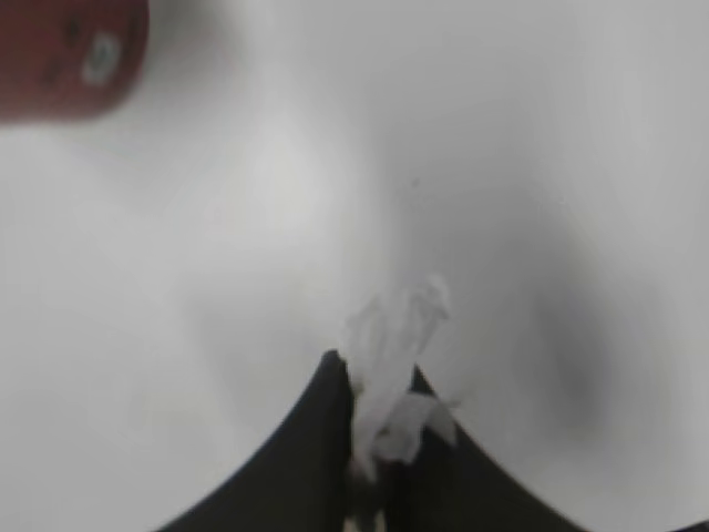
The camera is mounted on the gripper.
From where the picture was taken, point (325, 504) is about 6.6 cm away.
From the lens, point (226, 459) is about 19.9 cm away.
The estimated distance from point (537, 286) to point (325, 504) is 13.5 cm.
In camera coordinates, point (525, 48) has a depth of 16.4 cm.
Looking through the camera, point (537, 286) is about 18.4 cm away.
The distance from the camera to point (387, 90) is 16.7 cm.
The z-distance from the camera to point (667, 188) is 17.5 cm.
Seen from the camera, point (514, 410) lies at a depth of 19.6 cm.
